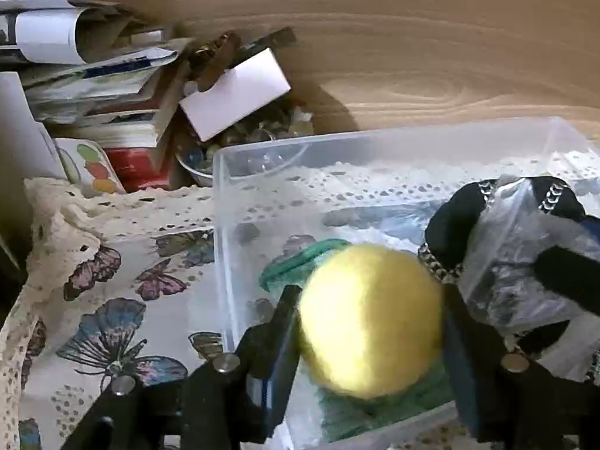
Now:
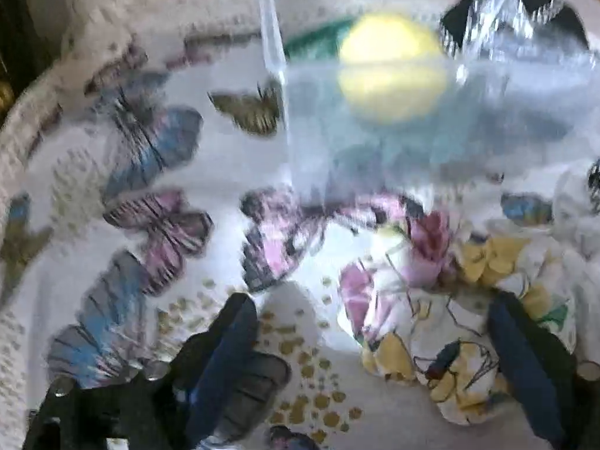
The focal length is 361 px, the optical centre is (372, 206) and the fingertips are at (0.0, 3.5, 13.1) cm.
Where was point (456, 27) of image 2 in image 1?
[453, 242]
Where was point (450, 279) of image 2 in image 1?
out of view
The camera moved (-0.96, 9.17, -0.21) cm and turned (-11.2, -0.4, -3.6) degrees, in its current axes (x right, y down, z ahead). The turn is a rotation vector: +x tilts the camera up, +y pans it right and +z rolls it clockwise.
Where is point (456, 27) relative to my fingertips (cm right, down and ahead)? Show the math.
Match in image 1: (453, 242)
Lens distortion: too large to triangulate
Depth by eye ≈ 18.9 cm
Right of the camera ≈ 4.9 cm
Down from the camera ≈ -10.4 cm
From the fingertips = (right, down, depth) - fingertips = (4.9, -10.4, 18.9) - (0.0, 3.5, 13.1) = (4.9, -13.9, 5.8) cm
Between the fingers? no
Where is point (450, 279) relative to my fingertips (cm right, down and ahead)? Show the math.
Match in image 1: out of view, so can't triangulate
Depth by eye ≈ 12.2 cm
Right of the camera = (x - centre x) · depth / focal length = (450 - 372) · 12.2 / 361 = 2.6 cm
Down from the camera = (y - centre y) · depth / focal length = (279 - 206) · 12.2 / 361 = 2.5 cm
From the fingertips = (right, down, depth) - fingertips = (2.6, 2.5, 12.2) - (0.0, 3.5, 13.1) = (2.6, -1.0, -0.9) cm
Between the fingers? maybe
